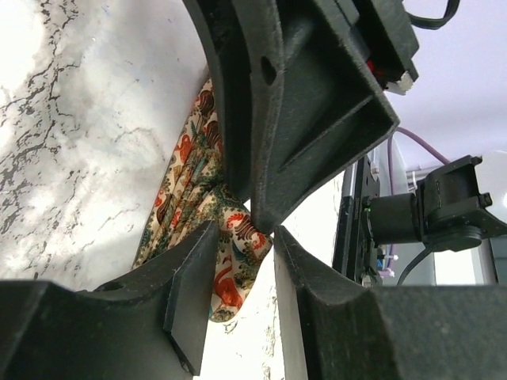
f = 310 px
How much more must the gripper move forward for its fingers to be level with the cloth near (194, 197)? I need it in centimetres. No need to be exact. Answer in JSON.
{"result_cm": 2}
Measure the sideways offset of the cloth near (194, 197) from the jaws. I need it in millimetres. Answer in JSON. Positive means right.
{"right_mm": -25}
